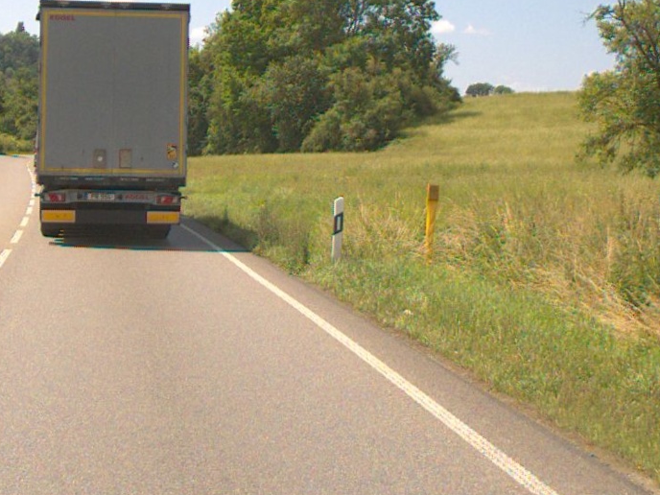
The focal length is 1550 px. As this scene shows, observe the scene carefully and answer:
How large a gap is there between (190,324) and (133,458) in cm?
621

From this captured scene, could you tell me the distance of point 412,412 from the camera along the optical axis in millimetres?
9611

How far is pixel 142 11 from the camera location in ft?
82.8

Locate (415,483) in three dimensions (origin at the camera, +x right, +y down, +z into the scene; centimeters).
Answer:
(40, 107, 756)

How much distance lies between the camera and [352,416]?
928 centimetres

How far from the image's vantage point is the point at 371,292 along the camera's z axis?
17.2m

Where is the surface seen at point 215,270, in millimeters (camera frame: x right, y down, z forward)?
(-1590, 293, 21384)

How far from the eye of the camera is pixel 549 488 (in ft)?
24.5

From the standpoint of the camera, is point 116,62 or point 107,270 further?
point 116,62

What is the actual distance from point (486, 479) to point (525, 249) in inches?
406

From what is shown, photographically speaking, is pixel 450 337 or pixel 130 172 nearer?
pixel 450 337

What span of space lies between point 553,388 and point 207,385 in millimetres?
2278

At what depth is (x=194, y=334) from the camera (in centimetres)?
1344

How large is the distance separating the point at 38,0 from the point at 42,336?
12.9 meters

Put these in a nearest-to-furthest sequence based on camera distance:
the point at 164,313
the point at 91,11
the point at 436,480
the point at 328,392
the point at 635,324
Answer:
the point at 436,480 → the point at 328,392 → the point at 635,324 → the point at 164,313 → the point at 91,11

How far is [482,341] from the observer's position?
12.9m

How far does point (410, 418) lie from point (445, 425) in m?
0.24

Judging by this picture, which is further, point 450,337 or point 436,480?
point 450,337

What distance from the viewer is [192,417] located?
9190 mm

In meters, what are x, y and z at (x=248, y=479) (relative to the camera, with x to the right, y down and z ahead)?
(-0.39, 1.06, 7.53)

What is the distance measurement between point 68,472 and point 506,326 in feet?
22.8

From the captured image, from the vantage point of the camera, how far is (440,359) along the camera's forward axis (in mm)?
12388

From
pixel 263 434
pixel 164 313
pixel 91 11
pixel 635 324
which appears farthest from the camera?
pixel 91 11
